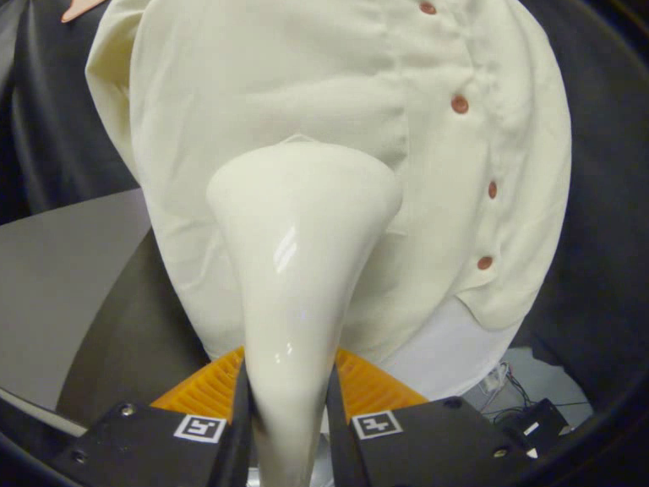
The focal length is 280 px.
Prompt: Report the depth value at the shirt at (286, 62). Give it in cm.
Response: 13.2 centimetres

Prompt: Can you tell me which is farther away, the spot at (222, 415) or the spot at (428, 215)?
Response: the spot at (428, 215)

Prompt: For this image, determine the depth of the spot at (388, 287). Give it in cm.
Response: 19.9 centimetres

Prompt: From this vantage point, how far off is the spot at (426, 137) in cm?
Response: 16.9 centimetres

